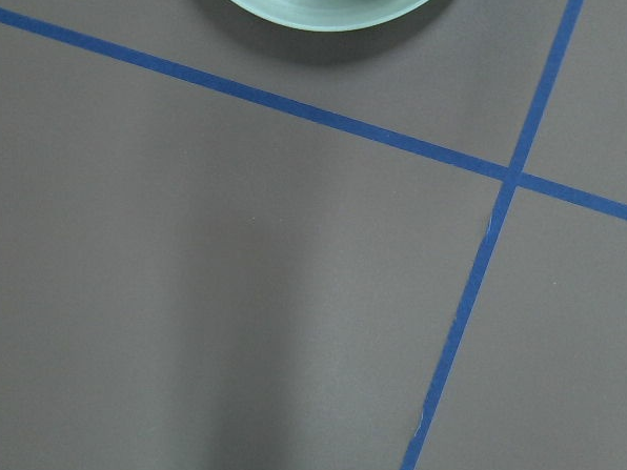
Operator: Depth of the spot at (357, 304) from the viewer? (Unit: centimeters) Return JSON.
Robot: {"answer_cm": 36.4}
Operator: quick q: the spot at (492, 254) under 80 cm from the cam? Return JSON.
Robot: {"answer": true}
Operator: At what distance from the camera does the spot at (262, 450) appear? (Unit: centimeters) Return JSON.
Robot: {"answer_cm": 37.7}
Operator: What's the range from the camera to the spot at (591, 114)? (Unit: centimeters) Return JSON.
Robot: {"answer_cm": 34.4}
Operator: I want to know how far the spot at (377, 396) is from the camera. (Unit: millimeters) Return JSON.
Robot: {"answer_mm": 370}
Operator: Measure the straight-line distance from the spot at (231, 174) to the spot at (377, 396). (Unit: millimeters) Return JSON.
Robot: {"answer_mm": 200}
